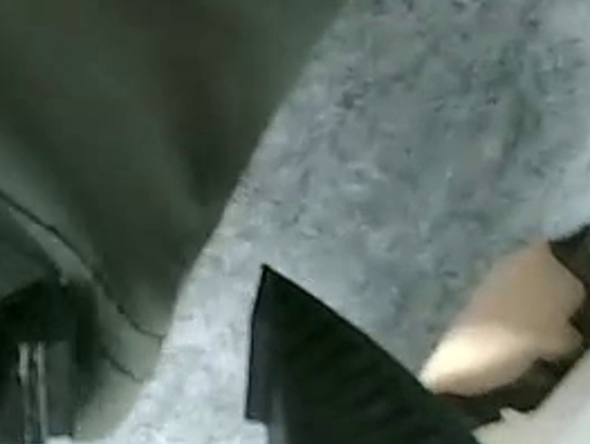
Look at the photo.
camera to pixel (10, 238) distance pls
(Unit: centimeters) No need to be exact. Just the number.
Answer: 12
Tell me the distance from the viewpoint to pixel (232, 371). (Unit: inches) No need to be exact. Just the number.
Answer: 7
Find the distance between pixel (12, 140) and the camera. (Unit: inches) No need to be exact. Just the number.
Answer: 4
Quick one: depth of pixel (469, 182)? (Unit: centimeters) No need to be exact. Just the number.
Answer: 17
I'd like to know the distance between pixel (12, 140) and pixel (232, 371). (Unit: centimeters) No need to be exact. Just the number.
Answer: 7
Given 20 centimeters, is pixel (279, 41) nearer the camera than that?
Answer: Yes
